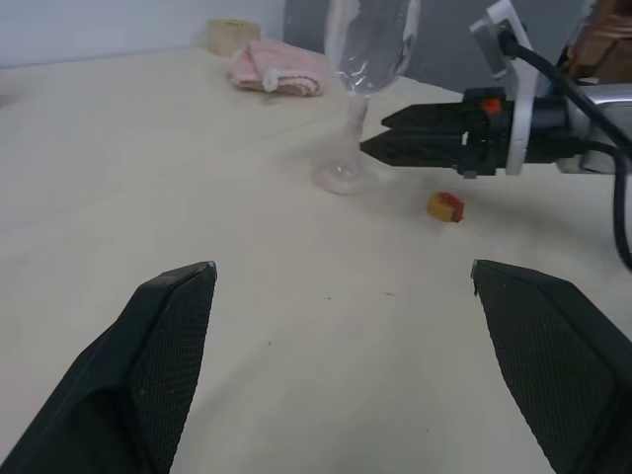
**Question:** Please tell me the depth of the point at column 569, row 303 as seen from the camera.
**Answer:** It's about 7.1cm away.

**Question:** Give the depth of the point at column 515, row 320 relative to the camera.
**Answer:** Depth: 8.3cm.

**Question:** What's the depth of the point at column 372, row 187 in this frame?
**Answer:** That's 37.8cm.

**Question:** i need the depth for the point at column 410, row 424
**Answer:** The depth is 19.2cm.

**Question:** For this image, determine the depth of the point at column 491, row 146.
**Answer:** 27.7cm from the camera.

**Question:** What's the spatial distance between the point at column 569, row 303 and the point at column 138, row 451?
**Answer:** About 7.9cm.

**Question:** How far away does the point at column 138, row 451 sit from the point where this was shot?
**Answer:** Roughly 6.3cm from the viewpoint.

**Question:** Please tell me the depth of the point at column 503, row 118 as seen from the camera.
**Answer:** 26.9cm, roughly.

